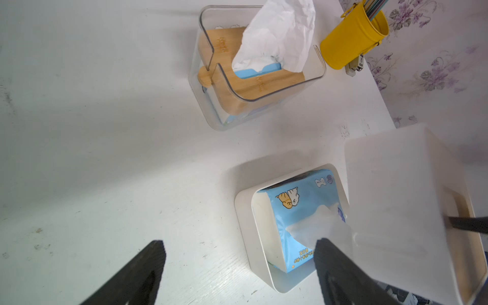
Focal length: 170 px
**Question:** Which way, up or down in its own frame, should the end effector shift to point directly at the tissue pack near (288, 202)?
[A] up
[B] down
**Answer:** B

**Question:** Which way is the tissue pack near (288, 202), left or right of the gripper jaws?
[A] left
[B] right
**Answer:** B

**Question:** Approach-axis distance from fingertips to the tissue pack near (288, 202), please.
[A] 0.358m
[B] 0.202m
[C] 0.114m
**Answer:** C

